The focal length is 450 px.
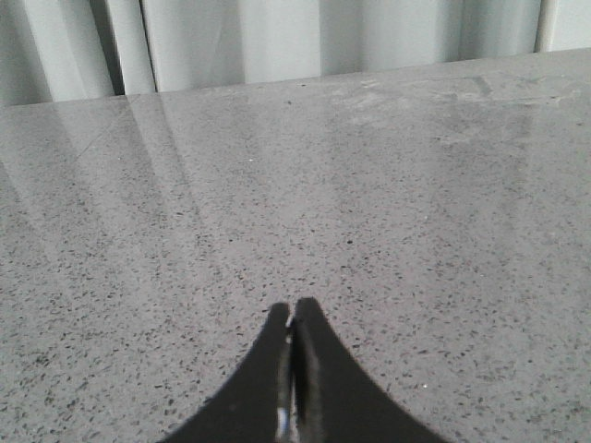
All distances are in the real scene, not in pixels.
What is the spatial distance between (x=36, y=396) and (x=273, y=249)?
0.136 metres

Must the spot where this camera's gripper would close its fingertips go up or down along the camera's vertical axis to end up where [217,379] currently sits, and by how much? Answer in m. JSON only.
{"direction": "down", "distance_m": 0.039}

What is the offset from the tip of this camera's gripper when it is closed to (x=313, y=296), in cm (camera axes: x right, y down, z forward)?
(0.8, 1.2, 11.4)

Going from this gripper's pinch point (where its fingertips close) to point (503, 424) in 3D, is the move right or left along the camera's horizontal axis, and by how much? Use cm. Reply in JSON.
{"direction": "right", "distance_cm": 7.2}

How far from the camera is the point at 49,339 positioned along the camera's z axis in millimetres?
222

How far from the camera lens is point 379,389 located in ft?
0.252

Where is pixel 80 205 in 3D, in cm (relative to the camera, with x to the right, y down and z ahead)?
(-16.1, -0.4, 34.9)

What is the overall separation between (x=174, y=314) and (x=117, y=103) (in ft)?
1.470

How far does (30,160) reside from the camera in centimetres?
44.6

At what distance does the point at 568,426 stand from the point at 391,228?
0.141 m

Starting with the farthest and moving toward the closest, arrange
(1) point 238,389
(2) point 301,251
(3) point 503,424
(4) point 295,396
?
(2) point 301,251 → (3) point 503,424 → (4) point 295,396 → (1) point 238,389

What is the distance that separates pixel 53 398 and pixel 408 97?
1.451 feet

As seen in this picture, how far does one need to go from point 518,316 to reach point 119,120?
472mm

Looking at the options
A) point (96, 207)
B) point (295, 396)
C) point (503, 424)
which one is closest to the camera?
point (295, 396)

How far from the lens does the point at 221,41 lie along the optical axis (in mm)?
620

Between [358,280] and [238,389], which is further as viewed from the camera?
[358,280]

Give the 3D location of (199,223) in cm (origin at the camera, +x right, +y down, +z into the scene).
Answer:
(-6.3, 0.9, 30.6)

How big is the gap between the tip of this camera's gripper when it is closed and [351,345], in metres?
0.091

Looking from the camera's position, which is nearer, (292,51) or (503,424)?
(503,424)

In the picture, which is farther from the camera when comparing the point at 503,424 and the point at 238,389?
the point at 503,424

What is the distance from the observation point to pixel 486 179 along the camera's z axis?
322mm

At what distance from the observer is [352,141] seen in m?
0.410

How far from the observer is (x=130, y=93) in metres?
0.637

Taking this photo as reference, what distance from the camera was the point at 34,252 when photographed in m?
0.294

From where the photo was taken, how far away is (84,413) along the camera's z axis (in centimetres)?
18.3

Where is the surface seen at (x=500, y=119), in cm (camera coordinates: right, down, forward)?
(19.0, -8.4, 41.9)

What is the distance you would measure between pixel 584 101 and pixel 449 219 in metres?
0.264
